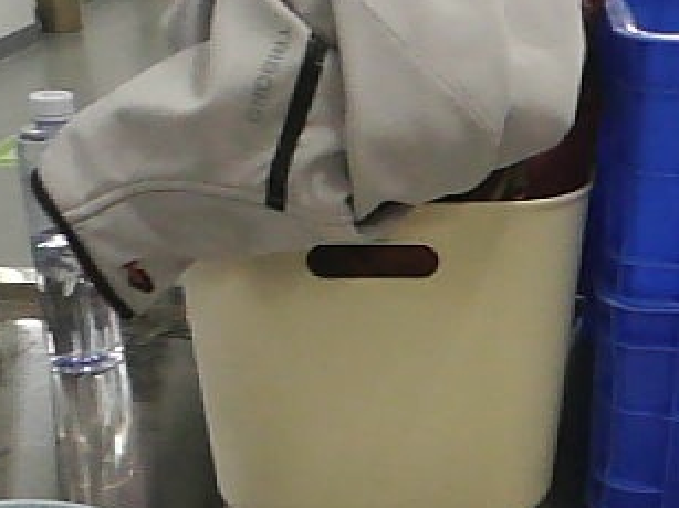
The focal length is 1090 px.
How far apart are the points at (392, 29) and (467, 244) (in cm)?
15.8
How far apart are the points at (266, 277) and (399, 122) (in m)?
0.168
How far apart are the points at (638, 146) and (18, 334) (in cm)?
62.5
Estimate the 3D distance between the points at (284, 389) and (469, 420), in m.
0.118
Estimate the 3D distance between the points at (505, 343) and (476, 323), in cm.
2.2
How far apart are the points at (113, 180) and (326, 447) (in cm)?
23.3
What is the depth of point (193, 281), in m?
0.584
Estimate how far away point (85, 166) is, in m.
0.546
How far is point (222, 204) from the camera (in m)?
0.538
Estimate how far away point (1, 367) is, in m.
0.944
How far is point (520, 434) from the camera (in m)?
0.689
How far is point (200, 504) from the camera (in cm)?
75.3
